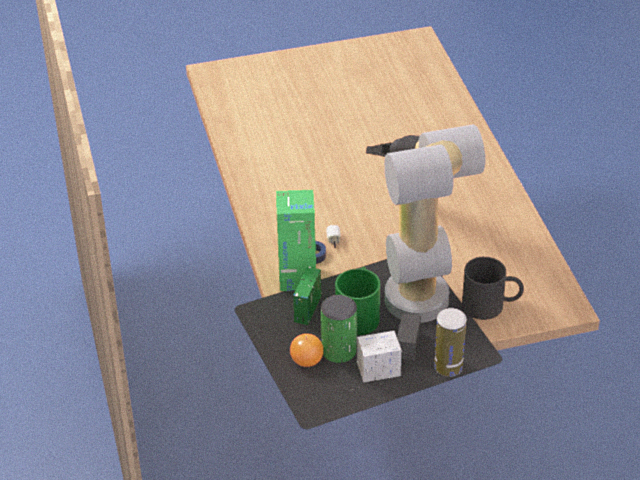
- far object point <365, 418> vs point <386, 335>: point <365, 418>
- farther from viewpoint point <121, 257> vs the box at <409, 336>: point <121, 257>
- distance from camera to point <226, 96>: 3.4 meters
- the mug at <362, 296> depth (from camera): 2.9 meters
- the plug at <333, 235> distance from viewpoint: 3.0 meters
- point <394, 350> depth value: 2.7 meters
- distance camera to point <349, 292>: 2.9 meters
